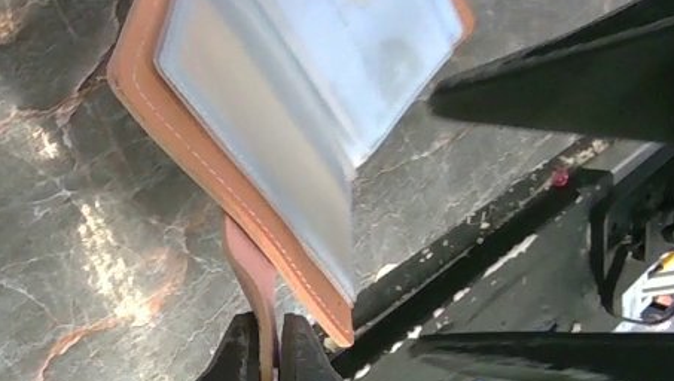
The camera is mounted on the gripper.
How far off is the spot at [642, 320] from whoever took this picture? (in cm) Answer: 44.5 centimetres
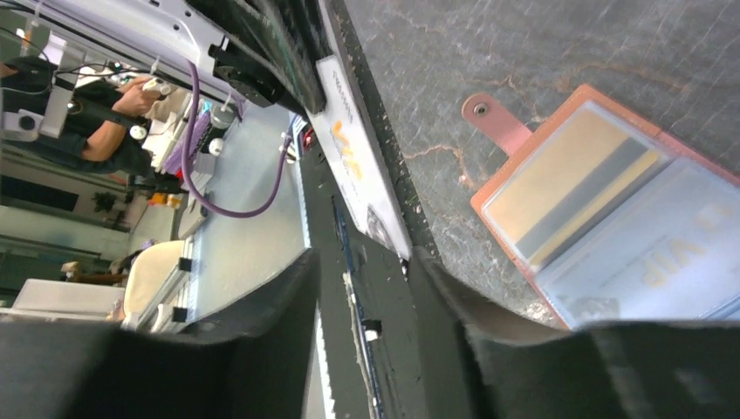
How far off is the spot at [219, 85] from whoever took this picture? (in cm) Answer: 78.9 centimetres
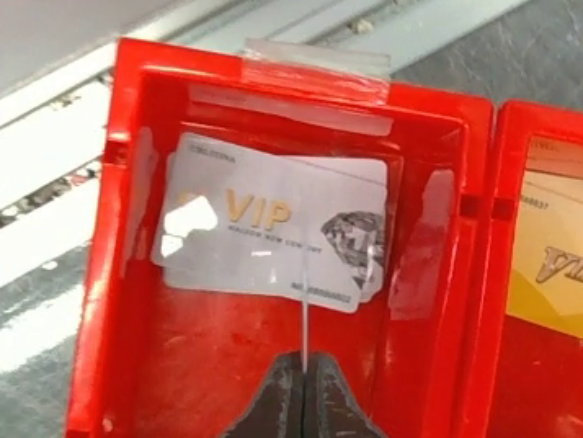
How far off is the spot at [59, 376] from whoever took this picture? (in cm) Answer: 29.1 centimetres
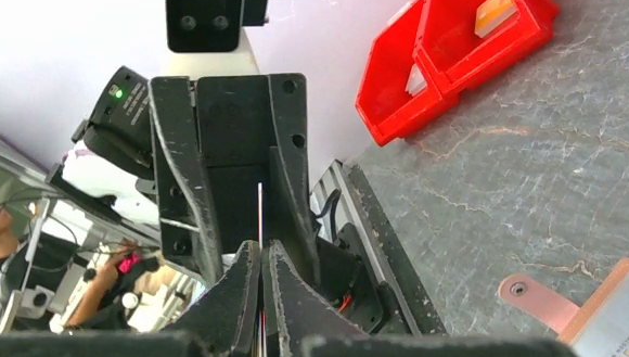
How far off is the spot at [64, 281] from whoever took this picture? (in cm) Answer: 81.3 centimetres
